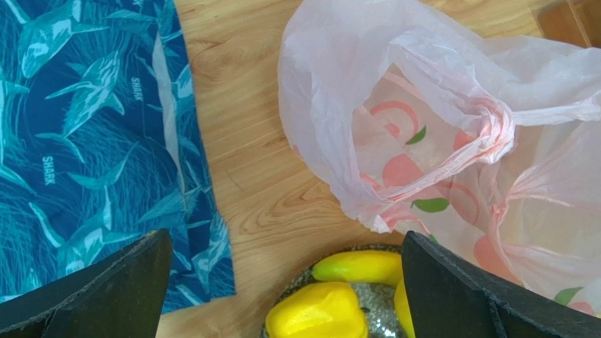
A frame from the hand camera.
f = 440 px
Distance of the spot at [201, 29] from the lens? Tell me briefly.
47.3 cm, roughly.
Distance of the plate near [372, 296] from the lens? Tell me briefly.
45.4 cm, roughly.
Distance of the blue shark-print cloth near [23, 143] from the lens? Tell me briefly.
36.9 cm, roughly.
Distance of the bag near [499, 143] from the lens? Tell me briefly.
29.6 cm, roughly.
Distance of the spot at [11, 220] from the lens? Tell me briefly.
36.6 cm, roughly.
